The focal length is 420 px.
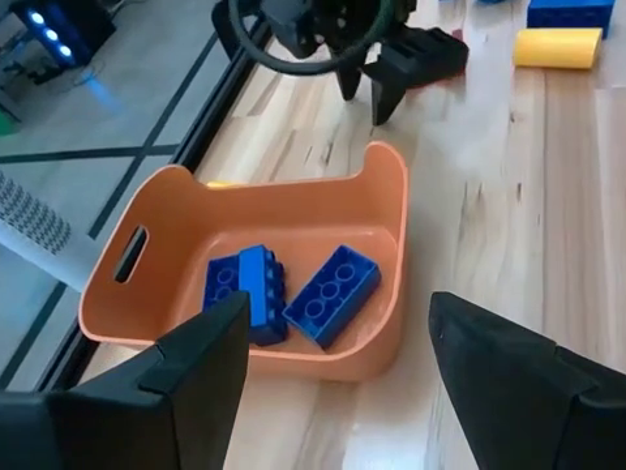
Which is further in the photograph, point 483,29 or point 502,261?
point 483,29

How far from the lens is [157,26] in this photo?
3.058m

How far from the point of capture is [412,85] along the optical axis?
301mm

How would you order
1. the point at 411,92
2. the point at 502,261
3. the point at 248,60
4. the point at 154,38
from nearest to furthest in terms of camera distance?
1. the point at 502,261
2. the point at 411,92
3. the point at 248,60
4. the point at 154,38

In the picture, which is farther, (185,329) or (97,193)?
(97,193)

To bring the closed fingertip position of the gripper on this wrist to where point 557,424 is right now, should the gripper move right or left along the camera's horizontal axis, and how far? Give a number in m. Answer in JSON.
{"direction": "right", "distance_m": 0.028}

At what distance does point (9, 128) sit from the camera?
2.826 m

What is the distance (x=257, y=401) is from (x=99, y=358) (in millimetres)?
155

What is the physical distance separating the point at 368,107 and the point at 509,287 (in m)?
0.229

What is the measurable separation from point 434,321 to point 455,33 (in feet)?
1.395

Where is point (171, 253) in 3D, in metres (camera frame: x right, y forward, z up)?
(-0.115, 0.342, -0.015)

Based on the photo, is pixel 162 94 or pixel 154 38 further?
pixel 154 38

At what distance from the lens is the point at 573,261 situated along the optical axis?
0.875 feet

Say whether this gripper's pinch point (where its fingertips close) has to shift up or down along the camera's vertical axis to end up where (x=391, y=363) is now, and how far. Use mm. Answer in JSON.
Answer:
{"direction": "down", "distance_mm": 61}

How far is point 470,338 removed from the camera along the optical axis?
85 millimetres

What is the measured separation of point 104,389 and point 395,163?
0.224 meters

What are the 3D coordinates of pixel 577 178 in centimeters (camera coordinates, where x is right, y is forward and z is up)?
(18.6, 30.0, 4.0)

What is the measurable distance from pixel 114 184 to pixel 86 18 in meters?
1.875

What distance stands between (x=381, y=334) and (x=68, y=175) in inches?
97.77

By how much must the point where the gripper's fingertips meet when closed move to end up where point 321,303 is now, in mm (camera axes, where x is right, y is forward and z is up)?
(-2, 174, -26)

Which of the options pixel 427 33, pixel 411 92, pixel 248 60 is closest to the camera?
pixel 427 33

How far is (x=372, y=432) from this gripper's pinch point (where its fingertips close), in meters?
0.171

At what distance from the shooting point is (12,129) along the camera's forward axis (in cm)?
284.9

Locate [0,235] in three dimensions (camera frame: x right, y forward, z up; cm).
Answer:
(-91.1, 120.2, -0.2)

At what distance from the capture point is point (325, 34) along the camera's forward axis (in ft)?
1.013

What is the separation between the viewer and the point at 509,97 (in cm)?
36.6

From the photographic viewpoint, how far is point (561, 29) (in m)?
0.351
